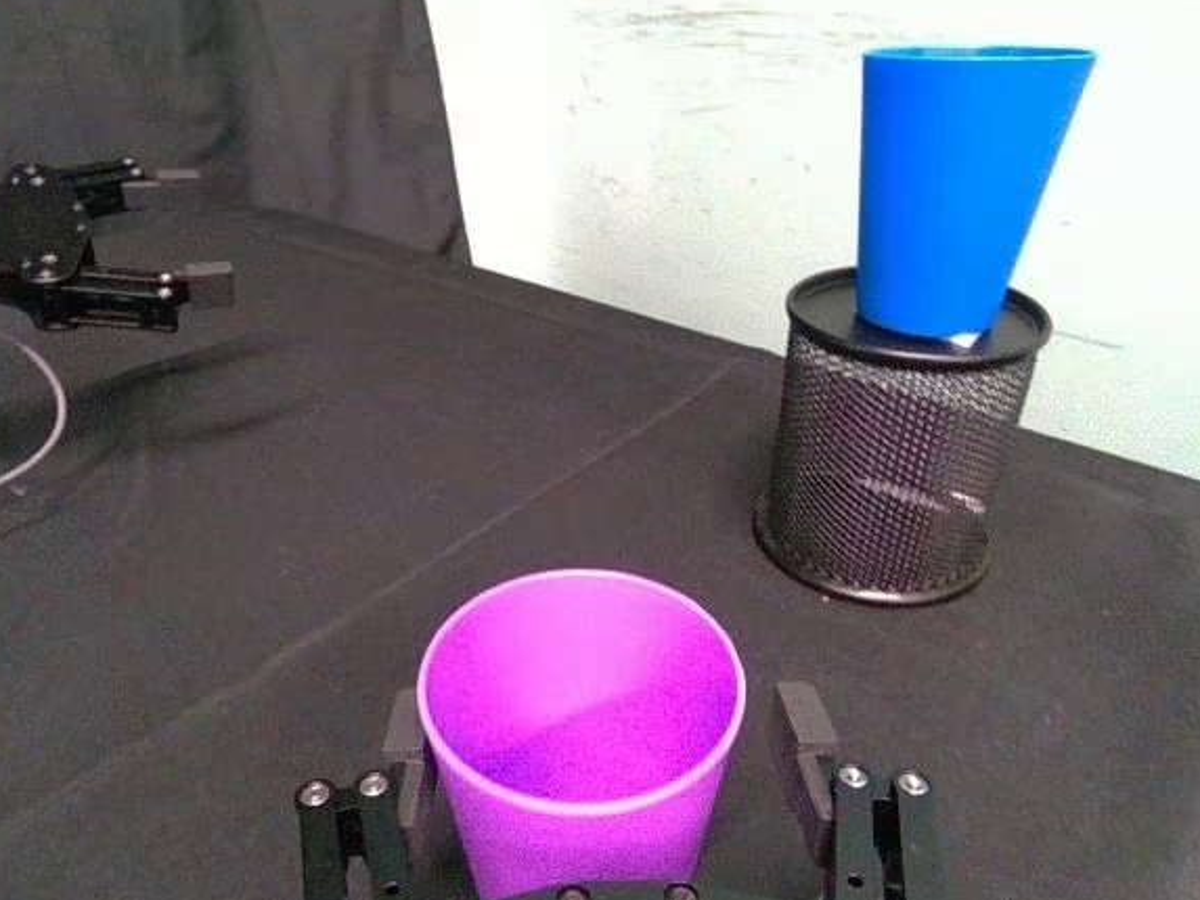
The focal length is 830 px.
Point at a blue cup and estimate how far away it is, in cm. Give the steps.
Location: (962, 122)
Endpoints: (971, 334), (979, 50)
Apparent span = √((979 - 971)² + (334 - 50)²) = 284 px
True span ≈ 8.5 cm
Distance = focal length · true span / apparent span = 830 · 8.5 / 284 = 24.8 cm
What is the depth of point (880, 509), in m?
0.278
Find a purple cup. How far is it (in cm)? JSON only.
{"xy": [581, 695], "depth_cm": 20.2}
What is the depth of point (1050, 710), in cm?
24.9
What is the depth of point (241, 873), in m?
0.212
